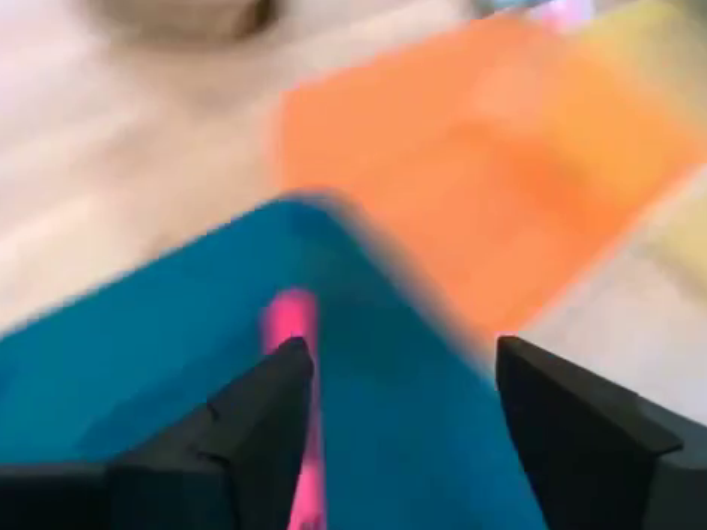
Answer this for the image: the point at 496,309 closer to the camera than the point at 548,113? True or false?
true
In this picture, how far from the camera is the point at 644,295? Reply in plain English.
The point at 644,295 sits about 0.273 m away.
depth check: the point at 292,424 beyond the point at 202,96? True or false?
false
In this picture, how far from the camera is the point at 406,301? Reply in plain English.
Maybe 0.164 m.
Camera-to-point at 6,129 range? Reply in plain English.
Looks like 0.241 m.
